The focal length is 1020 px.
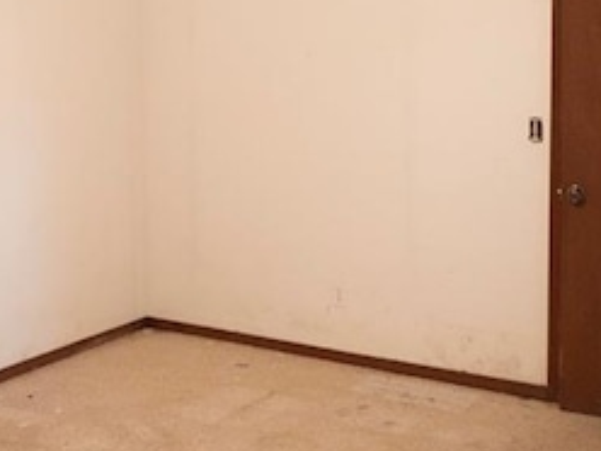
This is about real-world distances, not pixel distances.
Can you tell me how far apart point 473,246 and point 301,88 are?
112 cm

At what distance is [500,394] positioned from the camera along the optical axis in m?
4.72

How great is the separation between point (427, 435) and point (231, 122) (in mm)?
1920

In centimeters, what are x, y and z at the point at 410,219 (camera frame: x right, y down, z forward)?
(50, -4, 486)

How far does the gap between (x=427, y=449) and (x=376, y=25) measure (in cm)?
192

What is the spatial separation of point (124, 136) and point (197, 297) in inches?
37.4

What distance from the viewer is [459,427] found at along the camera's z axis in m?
4.30

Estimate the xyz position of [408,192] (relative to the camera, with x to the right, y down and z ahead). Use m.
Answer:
(0.49, -0.16, 4.84)

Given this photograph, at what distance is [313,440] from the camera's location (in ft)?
13.5

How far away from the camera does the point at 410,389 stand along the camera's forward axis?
188 inches

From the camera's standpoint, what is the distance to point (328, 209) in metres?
5.09

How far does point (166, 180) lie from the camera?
5550 mm

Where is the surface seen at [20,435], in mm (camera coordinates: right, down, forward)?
(-1115, 830, 4062)

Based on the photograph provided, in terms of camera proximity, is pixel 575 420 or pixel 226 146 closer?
pixel 575 420

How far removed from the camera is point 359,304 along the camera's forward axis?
5060 millimetres

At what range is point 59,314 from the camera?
506cm

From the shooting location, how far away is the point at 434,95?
15.4 feet

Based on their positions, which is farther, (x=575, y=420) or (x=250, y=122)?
(x=250, y=122)

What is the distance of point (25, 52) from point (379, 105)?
1.70 m

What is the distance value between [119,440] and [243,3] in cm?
229
